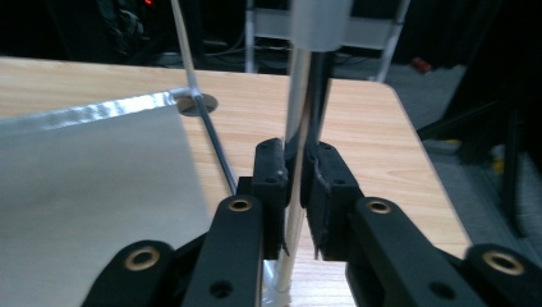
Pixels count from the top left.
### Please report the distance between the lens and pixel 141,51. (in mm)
Roughly 1595 mm.

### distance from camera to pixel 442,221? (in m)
Roughly 0.221 m.

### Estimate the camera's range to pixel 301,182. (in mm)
About 93 mm from the camera.

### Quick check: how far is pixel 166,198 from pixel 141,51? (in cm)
They're about 164.1 cm apart.

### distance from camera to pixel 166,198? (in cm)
The depth is 22.9 cm.

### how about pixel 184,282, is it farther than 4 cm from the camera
yes

